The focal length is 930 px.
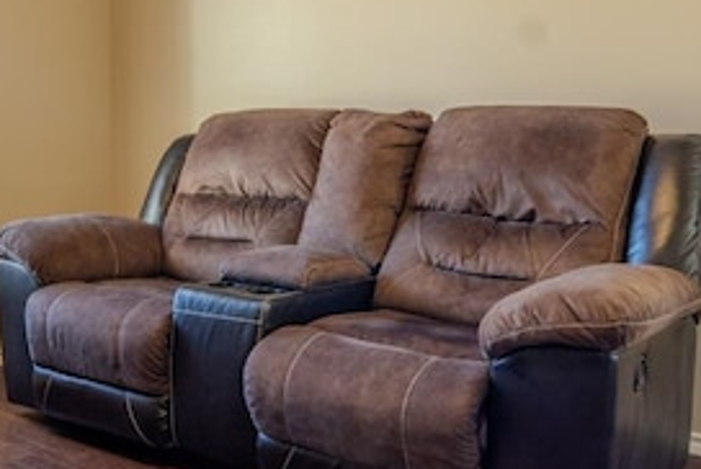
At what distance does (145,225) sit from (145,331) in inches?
31.0

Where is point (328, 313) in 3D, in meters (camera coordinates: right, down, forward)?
(-0.07, 0.22, 2.66)

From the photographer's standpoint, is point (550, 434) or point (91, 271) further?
point (91, 271)

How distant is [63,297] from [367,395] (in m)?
1.14

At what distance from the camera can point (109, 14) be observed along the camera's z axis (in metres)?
4.18

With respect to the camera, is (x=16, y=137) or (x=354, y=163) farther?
(x=16, y=137)

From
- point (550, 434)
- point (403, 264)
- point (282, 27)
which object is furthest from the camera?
point (282, 27)

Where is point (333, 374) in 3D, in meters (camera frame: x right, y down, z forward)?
(-0.05, 0.33, 2.21)

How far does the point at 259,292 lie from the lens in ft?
8.31

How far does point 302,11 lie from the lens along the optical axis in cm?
365

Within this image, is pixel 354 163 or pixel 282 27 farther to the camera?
pixel 282 27

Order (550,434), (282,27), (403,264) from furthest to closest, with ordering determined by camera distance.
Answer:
(282,27) > (403,264) > (550,434)

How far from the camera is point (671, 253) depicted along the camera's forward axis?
2523mm

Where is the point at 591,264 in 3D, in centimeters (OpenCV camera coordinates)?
(61, 7, 259)

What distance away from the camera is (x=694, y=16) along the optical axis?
297 cm

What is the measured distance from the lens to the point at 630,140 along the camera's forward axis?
2.70 meters

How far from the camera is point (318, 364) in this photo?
225cm

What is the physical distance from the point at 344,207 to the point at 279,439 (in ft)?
2.90

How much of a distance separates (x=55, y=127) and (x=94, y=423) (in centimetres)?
165

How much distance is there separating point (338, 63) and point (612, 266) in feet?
5.35

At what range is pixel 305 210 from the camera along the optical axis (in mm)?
3098

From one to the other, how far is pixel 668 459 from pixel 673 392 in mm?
175

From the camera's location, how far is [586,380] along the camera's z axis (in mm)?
1975
